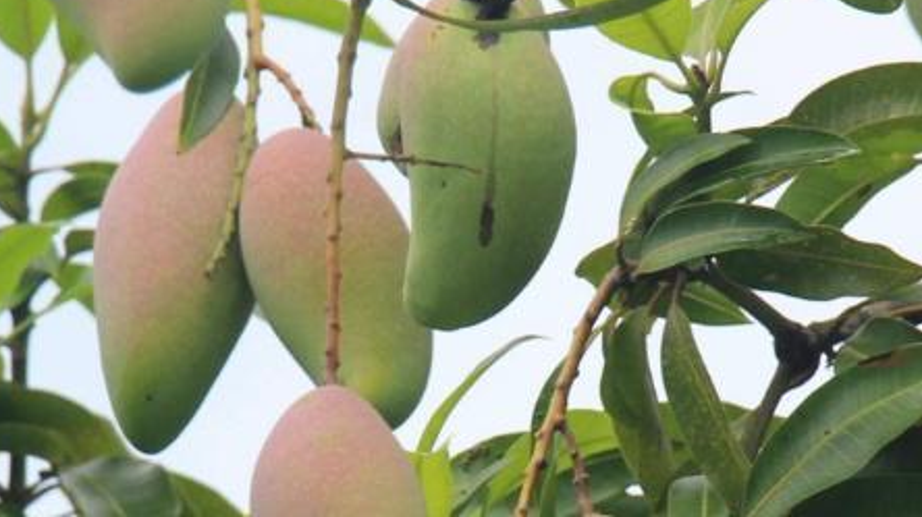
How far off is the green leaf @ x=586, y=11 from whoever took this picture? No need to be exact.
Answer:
1.3 m
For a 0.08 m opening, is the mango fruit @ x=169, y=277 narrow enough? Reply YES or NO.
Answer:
YES
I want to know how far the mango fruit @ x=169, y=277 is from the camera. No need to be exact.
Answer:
1.4 m
